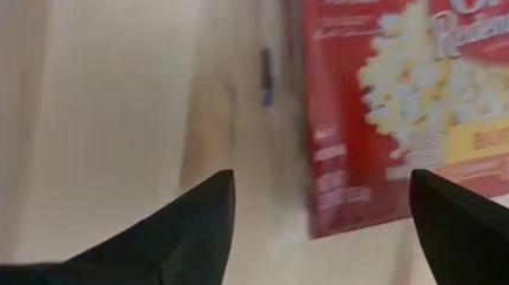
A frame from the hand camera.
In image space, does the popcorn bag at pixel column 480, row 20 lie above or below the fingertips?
Above.
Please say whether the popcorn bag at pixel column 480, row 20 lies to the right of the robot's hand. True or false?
True.
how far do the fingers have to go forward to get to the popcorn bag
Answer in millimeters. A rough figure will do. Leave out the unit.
38
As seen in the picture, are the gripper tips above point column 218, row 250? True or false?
True.
